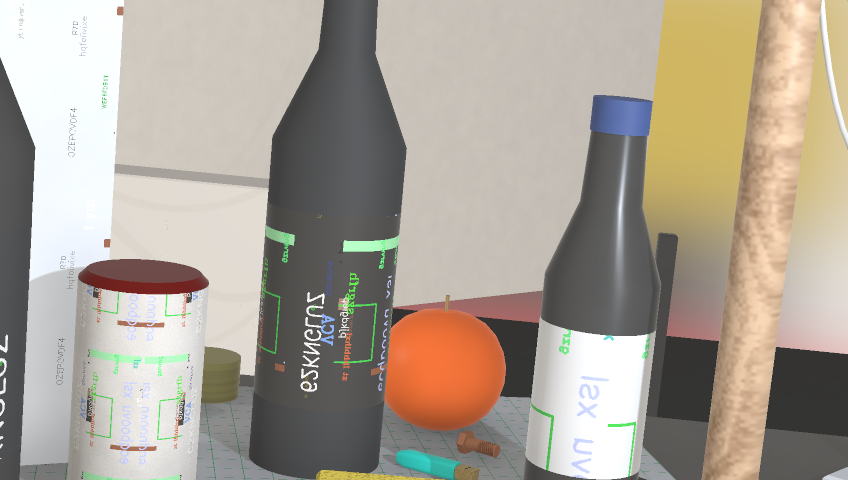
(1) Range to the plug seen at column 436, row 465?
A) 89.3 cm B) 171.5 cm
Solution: A) 89.3 cm
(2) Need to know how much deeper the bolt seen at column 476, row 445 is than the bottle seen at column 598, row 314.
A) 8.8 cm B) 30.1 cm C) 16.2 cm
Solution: C) 16.2 cm
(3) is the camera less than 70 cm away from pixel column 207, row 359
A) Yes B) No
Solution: B) No
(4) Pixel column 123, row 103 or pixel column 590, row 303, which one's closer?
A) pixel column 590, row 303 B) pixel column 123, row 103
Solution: A) pixel column 590, row 303
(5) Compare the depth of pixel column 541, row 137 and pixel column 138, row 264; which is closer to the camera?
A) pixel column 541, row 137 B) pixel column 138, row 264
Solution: B) pixel column 138, row 264
